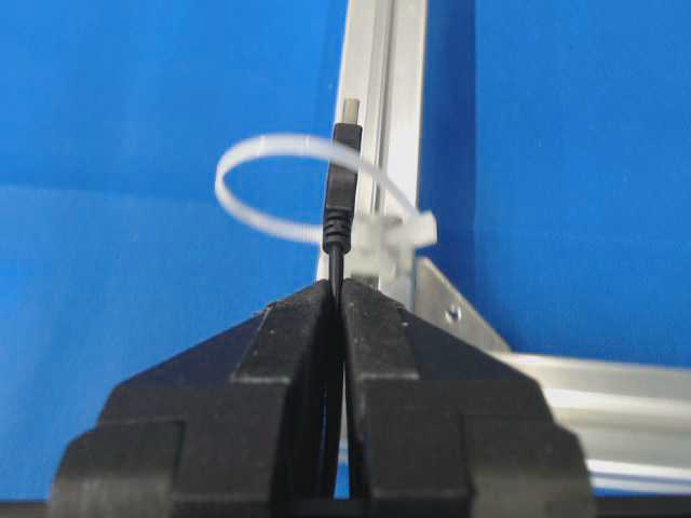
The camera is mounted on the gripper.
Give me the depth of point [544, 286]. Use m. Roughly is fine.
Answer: ~0.24 m
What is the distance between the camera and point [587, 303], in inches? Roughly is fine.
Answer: ~9 in
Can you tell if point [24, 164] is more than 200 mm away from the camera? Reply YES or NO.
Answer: YES
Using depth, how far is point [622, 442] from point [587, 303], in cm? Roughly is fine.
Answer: ~6 cm
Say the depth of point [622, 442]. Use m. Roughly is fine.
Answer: ~0.19 m
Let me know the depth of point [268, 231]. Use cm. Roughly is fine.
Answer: ~25 cm
